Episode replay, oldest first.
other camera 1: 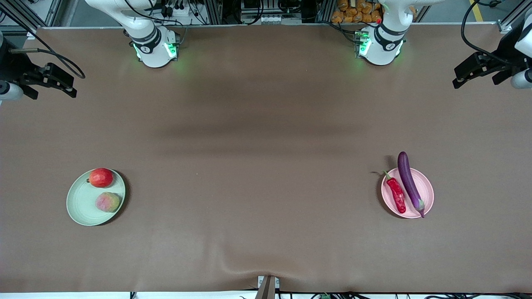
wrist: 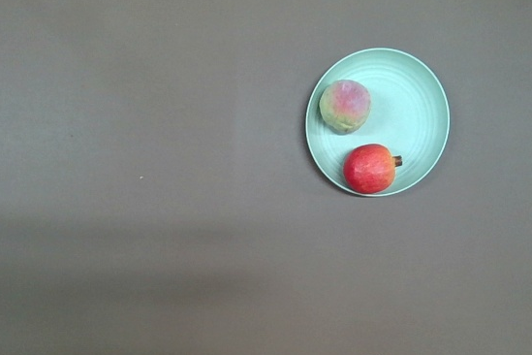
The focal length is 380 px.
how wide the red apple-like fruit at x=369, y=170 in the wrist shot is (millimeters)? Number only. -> 76
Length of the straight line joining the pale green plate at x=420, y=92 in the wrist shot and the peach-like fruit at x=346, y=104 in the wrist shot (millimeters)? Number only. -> 141
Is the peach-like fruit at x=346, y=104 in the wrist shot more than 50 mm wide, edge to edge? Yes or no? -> yes
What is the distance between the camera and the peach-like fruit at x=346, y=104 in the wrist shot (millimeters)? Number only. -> 533
